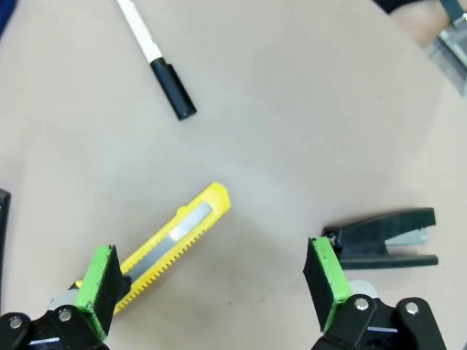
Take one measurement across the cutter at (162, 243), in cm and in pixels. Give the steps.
Physical size ≈ 2.4 cm
Opposite edges: (154, 234), (177, 259)
Size in pixels = sqrt((177 - 154)^2 + (259 - 234)^2) = 34 px
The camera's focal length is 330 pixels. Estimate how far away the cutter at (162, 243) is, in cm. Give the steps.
Depth = focal length * physical size / size in pixels = 330 * 2.4 / 34 = 23.3 cm
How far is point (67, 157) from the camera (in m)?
0.240
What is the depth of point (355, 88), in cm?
27.4
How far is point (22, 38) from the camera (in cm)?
24.5
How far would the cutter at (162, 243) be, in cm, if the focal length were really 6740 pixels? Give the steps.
Depth = focal length * physical size / size in pixels = 6740 * 2.4 / 34 = 475.8 cm
